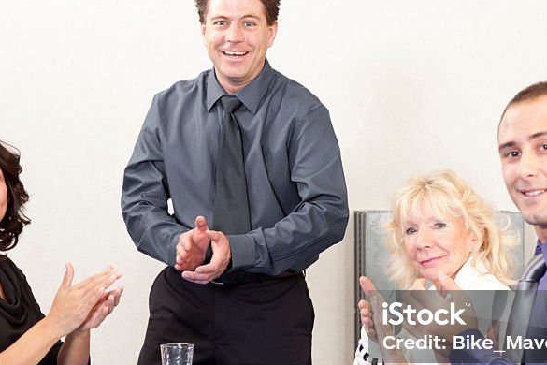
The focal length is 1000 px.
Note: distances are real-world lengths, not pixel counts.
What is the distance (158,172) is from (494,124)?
1.61m

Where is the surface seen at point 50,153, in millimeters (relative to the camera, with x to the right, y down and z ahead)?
(-902, -119, 4040)

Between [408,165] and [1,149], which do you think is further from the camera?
[408,165]

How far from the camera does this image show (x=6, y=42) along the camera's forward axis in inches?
159

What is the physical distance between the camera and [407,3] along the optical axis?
410 centimetres

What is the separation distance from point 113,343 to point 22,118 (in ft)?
3.21

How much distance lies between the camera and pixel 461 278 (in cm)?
222

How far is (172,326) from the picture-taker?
283 cm

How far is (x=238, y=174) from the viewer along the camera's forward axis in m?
3.01

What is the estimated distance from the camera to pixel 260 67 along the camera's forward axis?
122 inches

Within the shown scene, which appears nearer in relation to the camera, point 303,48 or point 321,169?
point 321,169

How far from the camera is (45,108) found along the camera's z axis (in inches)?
159

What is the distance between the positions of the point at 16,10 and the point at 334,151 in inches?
65.8

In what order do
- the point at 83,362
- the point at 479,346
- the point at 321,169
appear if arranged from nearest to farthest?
the point at 479,346 < the point at 83,362 < the point at 321,169

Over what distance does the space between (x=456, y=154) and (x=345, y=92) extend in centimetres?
52

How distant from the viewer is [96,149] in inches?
159

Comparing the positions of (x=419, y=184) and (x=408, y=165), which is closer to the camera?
(x=419, y=184)

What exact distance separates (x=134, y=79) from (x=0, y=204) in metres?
1.83

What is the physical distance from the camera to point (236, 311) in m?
2.83

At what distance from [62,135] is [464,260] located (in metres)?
2.14

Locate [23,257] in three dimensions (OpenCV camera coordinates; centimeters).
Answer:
(-101, 31, 404)

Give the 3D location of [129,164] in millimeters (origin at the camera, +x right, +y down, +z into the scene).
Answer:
(-451, -57, 3136)

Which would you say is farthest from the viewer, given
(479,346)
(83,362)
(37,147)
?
(37,147)
